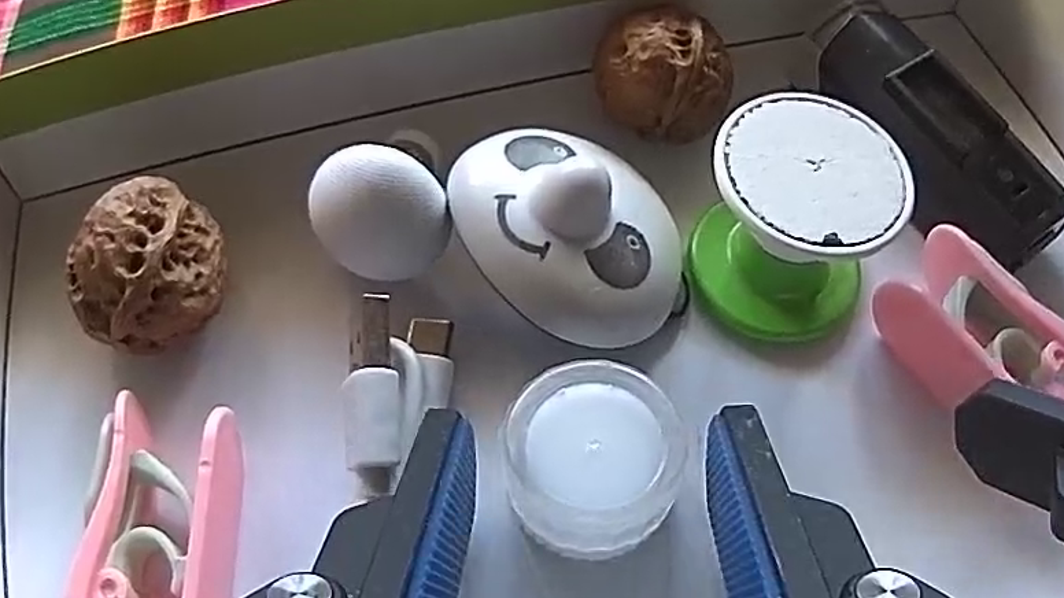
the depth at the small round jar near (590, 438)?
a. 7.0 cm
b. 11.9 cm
b.
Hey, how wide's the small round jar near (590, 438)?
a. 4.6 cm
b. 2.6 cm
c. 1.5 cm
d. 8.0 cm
b.
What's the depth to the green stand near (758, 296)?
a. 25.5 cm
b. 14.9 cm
b.
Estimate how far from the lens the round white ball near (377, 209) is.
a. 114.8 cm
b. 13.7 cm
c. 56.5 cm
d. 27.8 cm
b.
